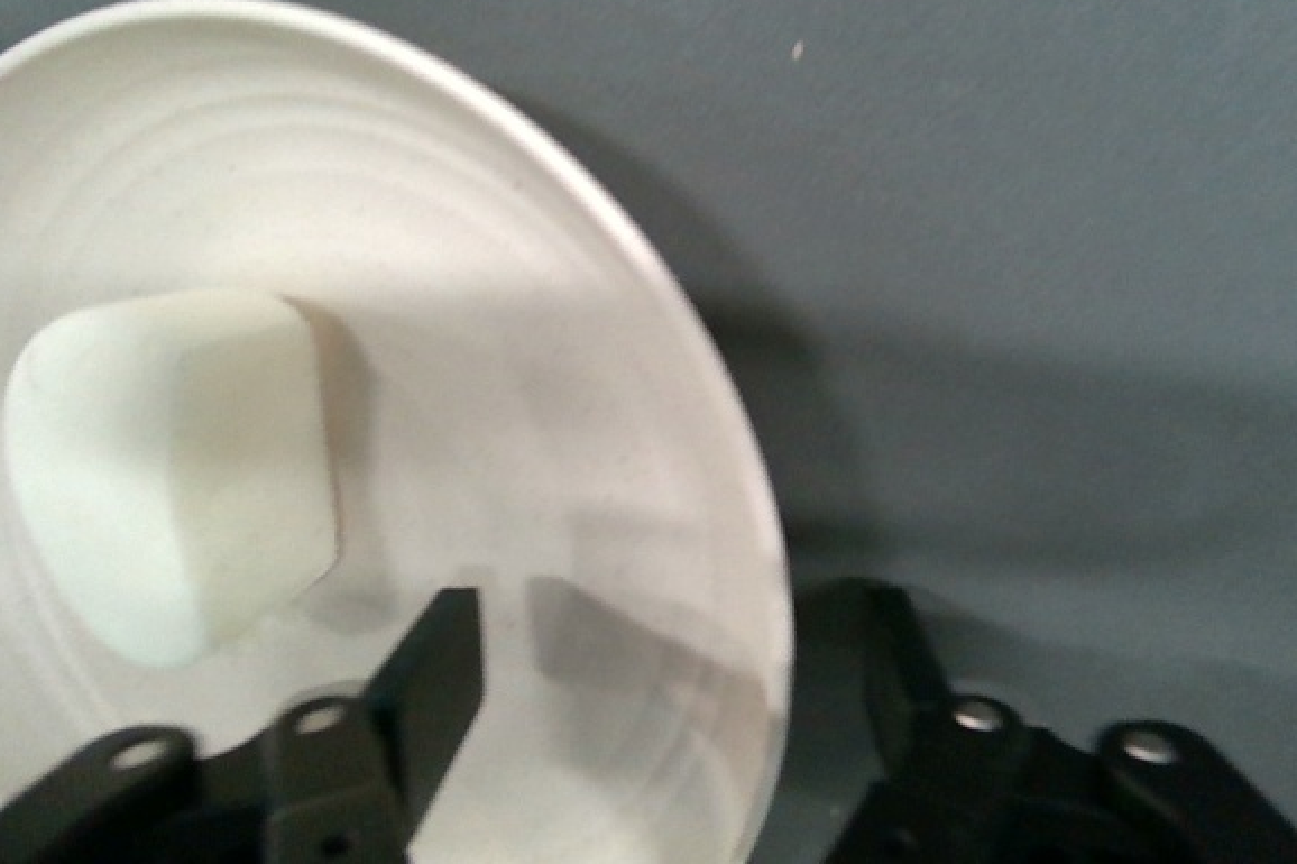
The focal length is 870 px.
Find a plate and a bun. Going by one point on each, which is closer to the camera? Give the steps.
Plate: at (506, 351), depth ≈ 15.8 cm
Bun: at (178, 463), depth ≈ 13.7 cm
Depths: 13.7 < 15.8
Closer: bun
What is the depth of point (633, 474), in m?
0.15
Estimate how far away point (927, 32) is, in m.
0.14
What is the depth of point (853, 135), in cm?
14.3
